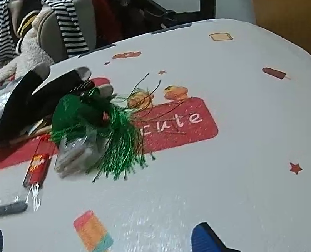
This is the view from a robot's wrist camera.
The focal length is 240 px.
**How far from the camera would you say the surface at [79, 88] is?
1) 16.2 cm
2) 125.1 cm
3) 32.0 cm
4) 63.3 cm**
3

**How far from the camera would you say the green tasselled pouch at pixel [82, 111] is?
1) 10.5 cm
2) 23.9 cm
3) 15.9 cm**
2

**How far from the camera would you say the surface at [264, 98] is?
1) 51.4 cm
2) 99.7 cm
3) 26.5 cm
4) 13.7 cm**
3

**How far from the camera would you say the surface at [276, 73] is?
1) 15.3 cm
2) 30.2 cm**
2

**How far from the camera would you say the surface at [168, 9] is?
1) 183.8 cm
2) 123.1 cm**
2

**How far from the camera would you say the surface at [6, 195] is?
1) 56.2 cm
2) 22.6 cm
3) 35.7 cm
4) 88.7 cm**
2

